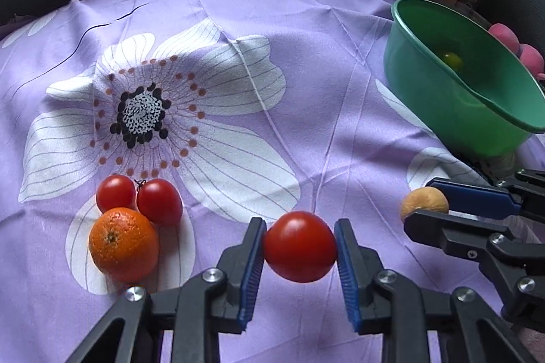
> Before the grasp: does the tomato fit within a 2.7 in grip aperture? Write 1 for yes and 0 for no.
1
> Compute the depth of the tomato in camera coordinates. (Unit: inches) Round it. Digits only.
4
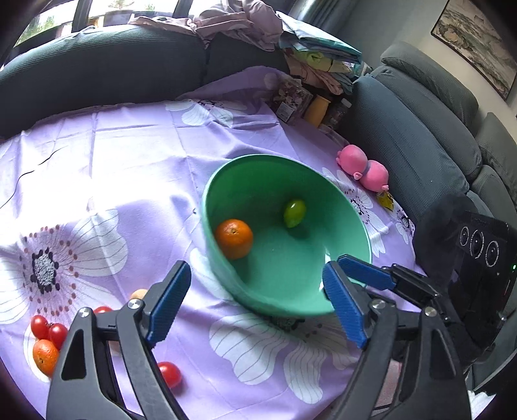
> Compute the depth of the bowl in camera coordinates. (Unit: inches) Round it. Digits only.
11
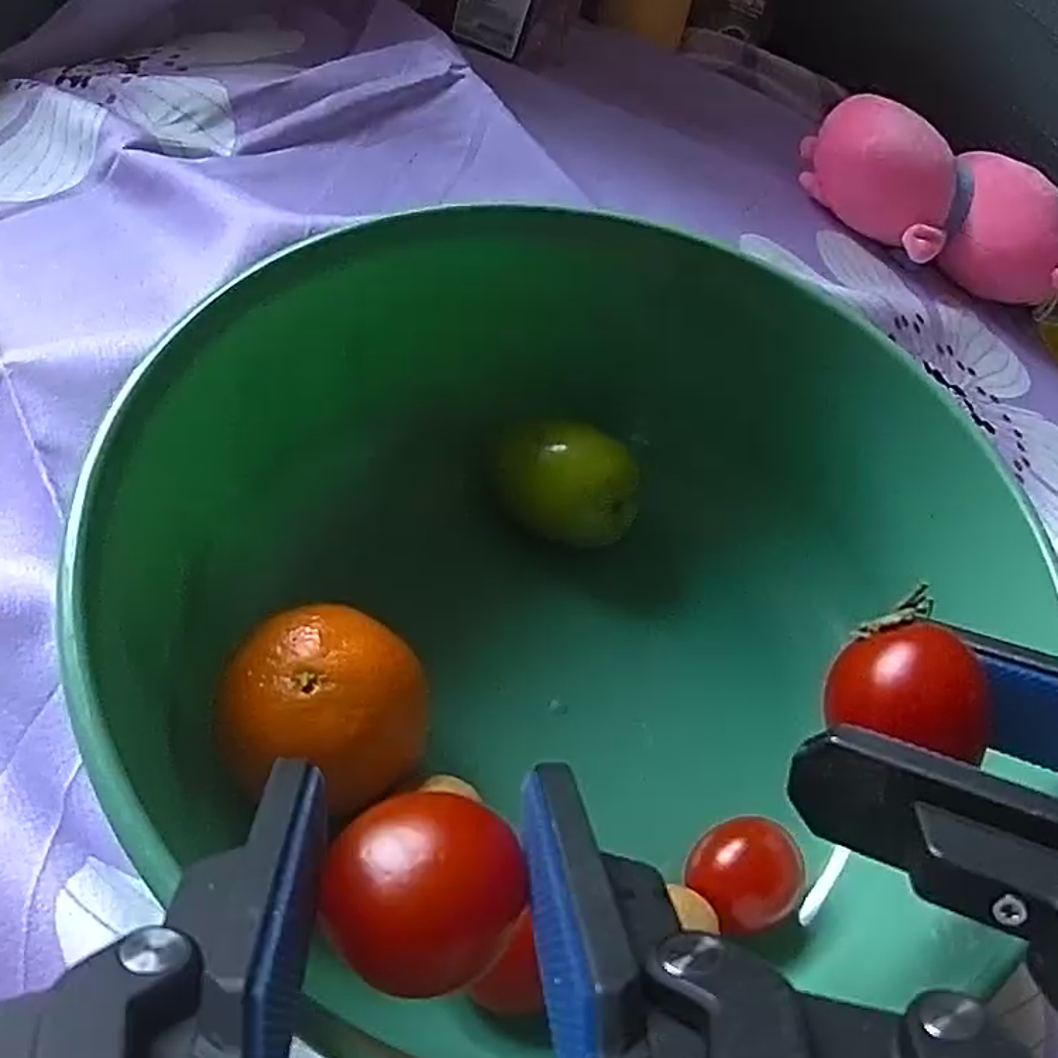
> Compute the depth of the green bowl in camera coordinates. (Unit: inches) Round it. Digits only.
7
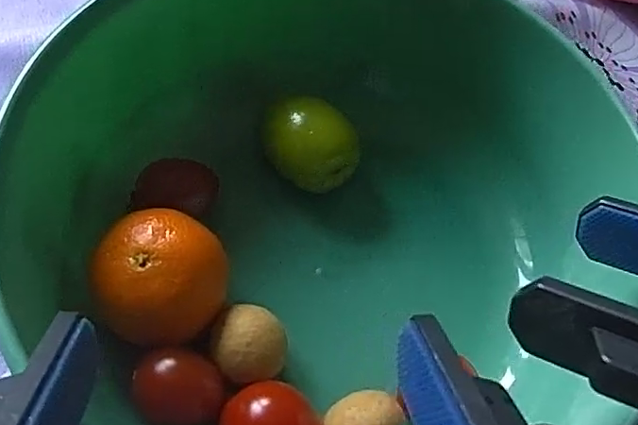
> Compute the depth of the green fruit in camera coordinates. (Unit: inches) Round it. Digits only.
9
